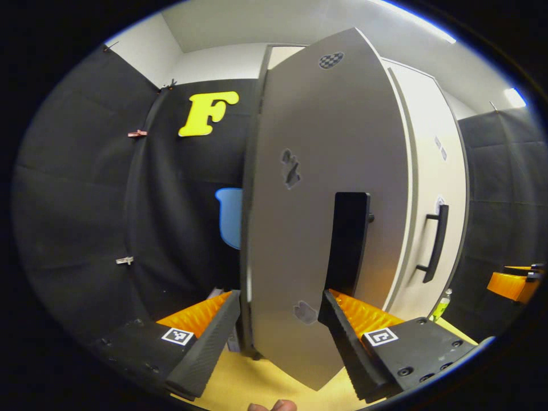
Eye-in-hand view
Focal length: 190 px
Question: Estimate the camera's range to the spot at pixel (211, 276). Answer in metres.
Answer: 0.794

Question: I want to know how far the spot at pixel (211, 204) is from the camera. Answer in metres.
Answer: 0.806

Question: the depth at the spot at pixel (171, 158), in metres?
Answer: 0.766

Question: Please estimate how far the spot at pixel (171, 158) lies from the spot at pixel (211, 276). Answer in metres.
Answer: 0.679

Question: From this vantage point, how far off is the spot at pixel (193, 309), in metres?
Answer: 0.100

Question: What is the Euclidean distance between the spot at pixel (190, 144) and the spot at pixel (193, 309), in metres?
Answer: 0.874

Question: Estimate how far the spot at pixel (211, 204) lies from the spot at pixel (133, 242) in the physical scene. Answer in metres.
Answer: 0.459

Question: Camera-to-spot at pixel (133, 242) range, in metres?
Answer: 0.667

